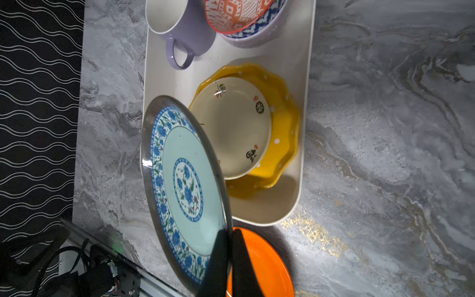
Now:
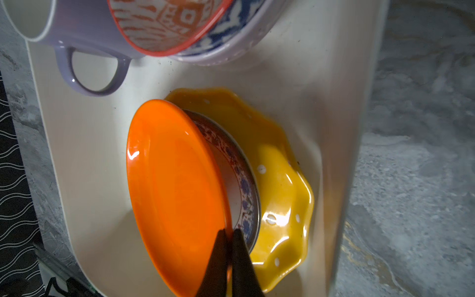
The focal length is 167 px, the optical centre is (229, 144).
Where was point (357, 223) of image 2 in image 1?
[327, 138]
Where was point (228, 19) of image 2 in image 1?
[263, 17]
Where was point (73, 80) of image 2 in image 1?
[172, 57]
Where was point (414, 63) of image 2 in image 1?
[346, 49]
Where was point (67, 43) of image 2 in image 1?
[174, 36]
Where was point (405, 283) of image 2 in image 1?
[357, 172]
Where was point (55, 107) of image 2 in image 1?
[151, 74]
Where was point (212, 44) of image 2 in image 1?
[254, 30]
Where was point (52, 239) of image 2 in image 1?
[84, 209]
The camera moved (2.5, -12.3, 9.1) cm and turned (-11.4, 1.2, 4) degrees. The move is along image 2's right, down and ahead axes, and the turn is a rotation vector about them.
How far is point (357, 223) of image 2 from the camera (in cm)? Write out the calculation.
In image 1: (327, 138)
Lens distortion: small
Without the rotation = (327, 138) rotated by (11.4, -1.2, -4) degrees = (323, 97)
Parallax in y = 97 - 223 = -126 px
Pixels from centre = 97 - 144 = -47 px
Depth = (focal length * move down - pixels from centre * move ahead) / parallax = (167 * (-12.3) - (-47) * 9.1) / (-126) = (-2054.1 - (-427.7)) / (-126) = -1626.4 / (-126) = 12.9 cm
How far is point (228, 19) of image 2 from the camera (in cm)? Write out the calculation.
In image 1: (263, 17)
Lens distortion: small, but non-square pixels can throw off triangulation
Estimated depth: about 6.9 cm
